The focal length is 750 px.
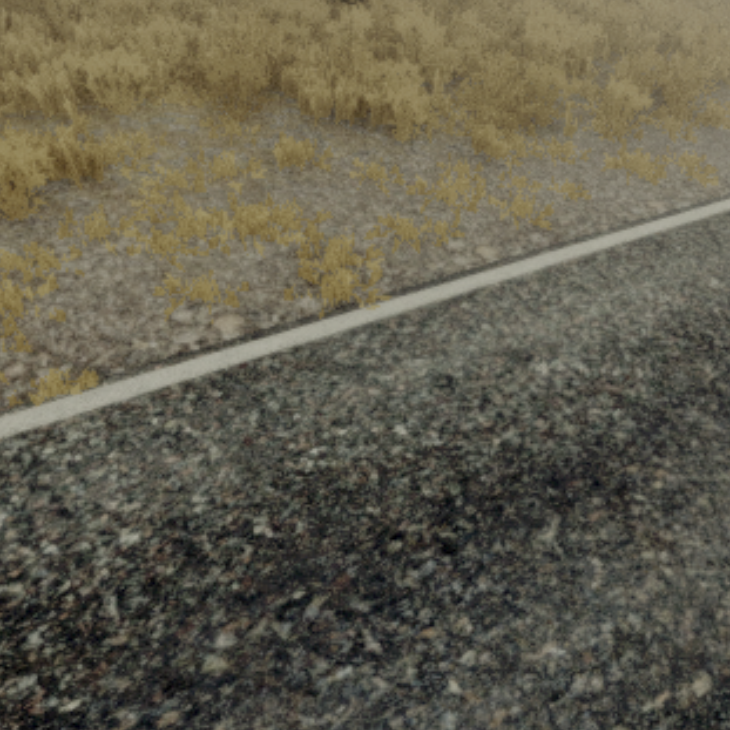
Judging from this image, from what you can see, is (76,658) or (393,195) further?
(393,195)

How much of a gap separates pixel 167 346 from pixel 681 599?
3.54m

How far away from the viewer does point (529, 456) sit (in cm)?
456

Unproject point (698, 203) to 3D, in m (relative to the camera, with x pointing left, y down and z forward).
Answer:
(-3.60, -1.75, 7.62)

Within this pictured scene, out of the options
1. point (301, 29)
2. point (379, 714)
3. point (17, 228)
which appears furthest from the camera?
point (301, 29)

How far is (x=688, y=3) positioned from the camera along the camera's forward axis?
1239cm

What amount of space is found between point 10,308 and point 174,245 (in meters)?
1.22

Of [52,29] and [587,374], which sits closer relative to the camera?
[587,374]

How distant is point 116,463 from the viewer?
4277 millimetres

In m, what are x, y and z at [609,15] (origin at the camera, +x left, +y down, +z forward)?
(-3.61, -5.15, 10.63)

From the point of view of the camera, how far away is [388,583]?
384 cm

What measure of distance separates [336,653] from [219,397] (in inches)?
70.2

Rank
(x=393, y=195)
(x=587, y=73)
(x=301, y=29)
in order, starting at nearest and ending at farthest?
(x=393, y=195) < (x=301, y=29) < (x=587, y=73)

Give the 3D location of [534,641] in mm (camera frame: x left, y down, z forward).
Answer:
(-855, 1385, 3656)

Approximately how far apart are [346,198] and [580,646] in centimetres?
444

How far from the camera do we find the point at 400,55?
8.90 meters

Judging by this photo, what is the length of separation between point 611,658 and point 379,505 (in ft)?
4.78

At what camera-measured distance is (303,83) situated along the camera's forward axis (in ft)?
24.9

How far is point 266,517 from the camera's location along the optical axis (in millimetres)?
4083

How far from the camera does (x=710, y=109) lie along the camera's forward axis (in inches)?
363

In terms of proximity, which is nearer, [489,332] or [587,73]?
[489,332]

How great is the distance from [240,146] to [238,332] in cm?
254

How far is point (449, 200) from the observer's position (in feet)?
22.7
